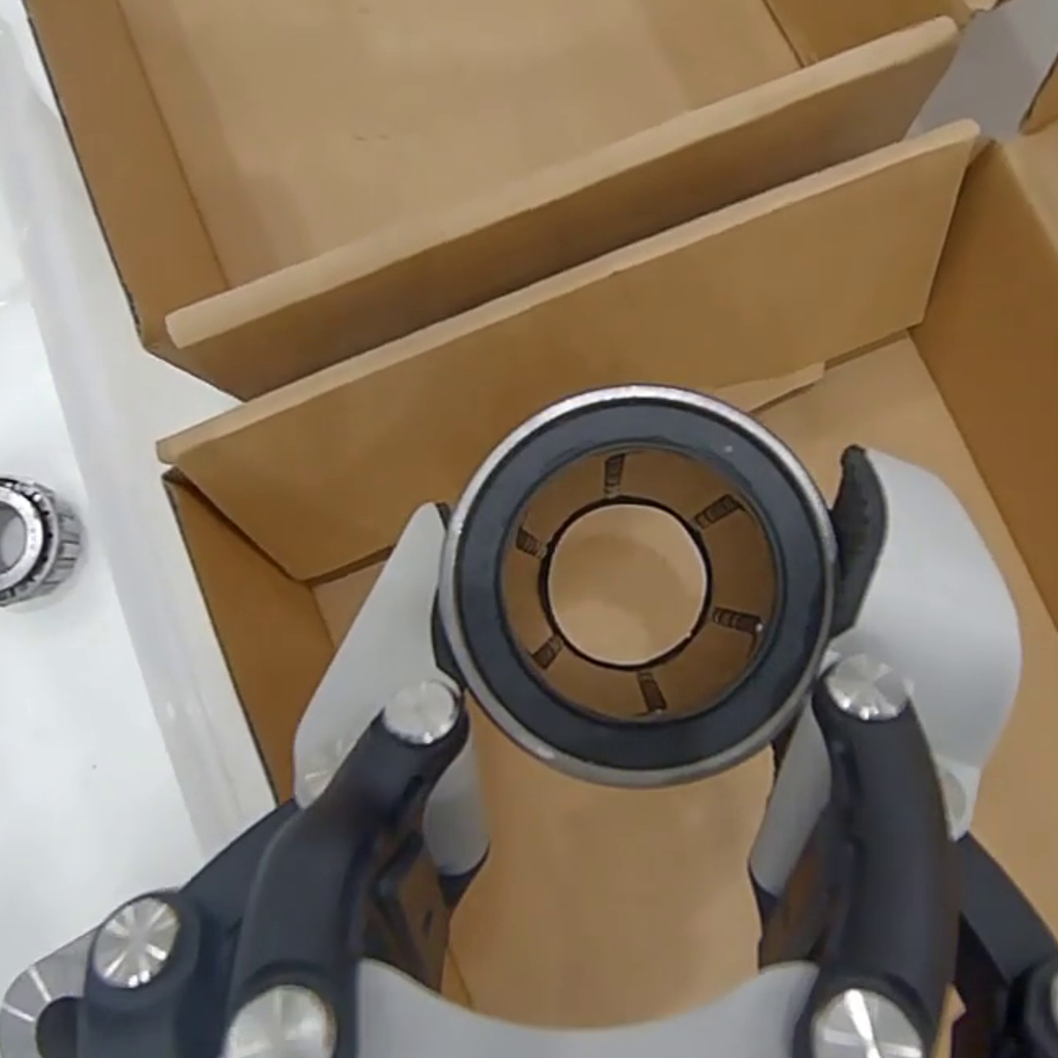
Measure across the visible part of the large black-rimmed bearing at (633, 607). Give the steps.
Physical span ≈ 5.2 cm
Opposite edges: (605, 783), (670, 388)
Span in pixels = √((670 − 605)² + (783 − 388)²) = 400 px
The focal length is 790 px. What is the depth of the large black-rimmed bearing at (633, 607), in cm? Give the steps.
Depth = focal length × physical span / span in pixels = 790 × 5.2 / 400 = 10.3 cm
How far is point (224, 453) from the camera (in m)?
0.172
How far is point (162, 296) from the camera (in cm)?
18.8
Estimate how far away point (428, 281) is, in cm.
18.3
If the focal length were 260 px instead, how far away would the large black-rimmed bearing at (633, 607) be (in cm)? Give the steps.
Depth = focal length × physical span / span in pixels = 260 × 5.2 / 400 = 3.4 cm
